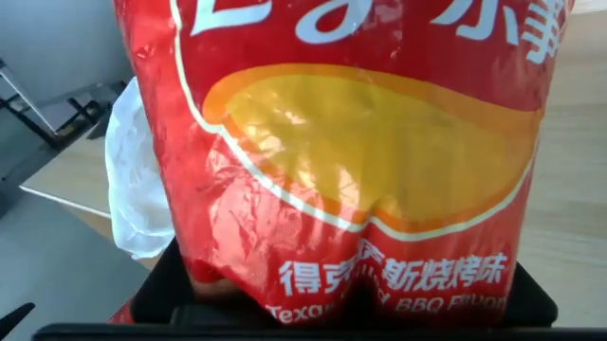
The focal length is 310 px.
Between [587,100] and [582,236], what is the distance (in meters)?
0.174

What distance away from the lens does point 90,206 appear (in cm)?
62.8

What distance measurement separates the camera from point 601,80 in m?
0.348

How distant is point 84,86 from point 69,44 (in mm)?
112

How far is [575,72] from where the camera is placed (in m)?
0.371

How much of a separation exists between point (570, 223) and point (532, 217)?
0.027 metres

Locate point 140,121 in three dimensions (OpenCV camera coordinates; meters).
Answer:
(-0.271, -0.084, 0.516)

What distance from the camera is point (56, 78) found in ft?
2.758

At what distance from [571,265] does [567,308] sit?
36mm

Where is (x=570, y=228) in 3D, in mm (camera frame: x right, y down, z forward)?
(232, 50, 266)

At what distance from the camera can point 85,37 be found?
2.461 ft

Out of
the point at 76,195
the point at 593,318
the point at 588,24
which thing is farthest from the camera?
the point at 76,195

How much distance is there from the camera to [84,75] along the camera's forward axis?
0.816 meters

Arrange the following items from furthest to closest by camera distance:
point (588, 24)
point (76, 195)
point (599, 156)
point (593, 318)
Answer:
1. point (76, 195)
2. point (588, 24)
3. point (599, 156)
4. point (593, 318)

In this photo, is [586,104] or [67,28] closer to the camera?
[586,104]

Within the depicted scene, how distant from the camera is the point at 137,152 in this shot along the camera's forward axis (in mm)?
527

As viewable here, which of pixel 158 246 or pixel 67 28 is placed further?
pixel 67 28

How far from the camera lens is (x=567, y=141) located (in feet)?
1.038

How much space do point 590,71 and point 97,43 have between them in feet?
3.123

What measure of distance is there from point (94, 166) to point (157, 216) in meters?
0.406

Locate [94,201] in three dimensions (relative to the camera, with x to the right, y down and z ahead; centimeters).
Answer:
(-42.8, 6.1, 63.1)

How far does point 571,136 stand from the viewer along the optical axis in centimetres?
31.9
